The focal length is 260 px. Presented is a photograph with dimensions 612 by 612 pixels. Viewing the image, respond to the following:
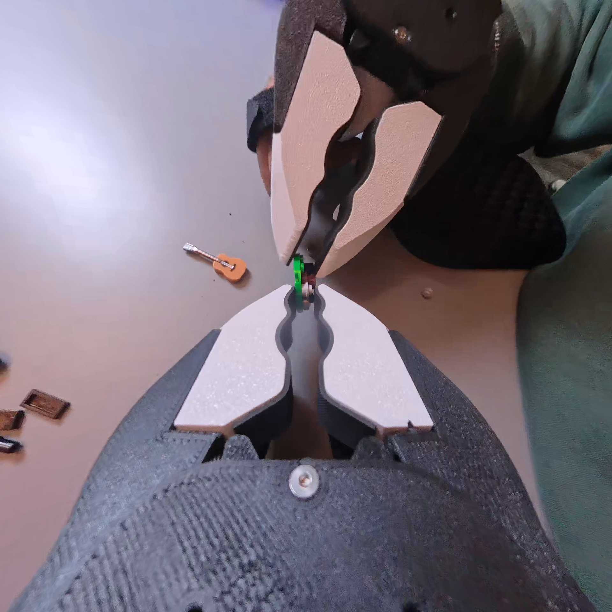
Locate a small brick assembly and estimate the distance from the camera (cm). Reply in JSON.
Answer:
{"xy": [302, 281], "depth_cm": 12.6}

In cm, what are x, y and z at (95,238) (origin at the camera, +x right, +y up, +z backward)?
(-12.2, 3.9, -14.9)

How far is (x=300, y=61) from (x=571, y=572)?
298 mm

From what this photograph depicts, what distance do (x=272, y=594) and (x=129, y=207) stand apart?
0.192 metres

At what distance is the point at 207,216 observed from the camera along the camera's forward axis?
0.565 feet

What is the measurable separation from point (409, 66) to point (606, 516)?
0.247 meters

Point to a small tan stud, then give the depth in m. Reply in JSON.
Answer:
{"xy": [427, 292], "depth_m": 0.196}

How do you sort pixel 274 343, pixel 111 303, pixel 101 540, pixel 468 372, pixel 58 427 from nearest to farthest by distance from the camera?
pixel 101 540
pixel 274 343
pixel 58 427
pixel 111 303
pixel 468 372

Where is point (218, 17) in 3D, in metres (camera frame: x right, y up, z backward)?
(-0.082, 0.272, -0.242)

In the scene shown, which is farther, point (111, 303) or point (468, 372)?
point (468, 372)

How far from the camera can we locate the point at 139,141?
177 mm

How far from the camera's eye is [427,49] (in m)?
0.108

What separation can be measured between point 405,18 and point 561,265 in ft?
0.673

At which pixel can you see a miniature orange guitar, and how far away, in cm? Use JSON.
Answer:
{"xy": [225, 263], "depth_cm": 15.9}

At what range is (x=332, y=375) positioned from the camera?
77 millimetres

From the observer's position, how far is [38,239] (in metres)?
0.141

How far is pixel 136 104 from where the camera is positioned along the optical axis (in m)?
0.186

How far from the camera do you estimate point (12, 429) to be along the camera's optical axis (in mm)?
112

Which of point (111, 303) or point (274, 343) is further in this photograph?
point (111, 303)

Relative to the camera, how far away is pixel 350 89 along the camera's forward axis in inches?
4.32

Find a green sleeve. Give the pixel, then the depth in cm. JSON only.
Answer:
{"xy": [570, 364], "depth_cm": 16.8}
